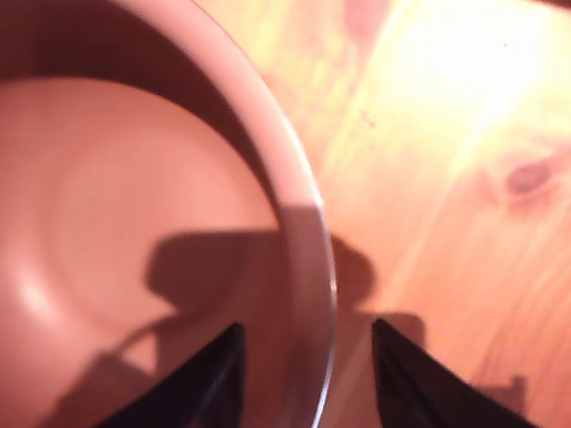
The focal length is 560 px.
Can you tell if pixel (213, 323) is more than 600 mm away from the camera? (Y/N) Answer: N
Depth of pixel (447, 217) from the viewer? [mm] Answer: 231 mm
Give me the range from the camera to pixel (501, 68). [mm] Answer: 221 mm
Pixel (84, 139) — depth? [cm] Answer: 24.8 cm
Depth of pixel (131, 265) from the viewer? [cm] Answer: 25.4 cm
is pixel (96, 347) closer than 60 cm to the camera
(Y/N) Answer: Y
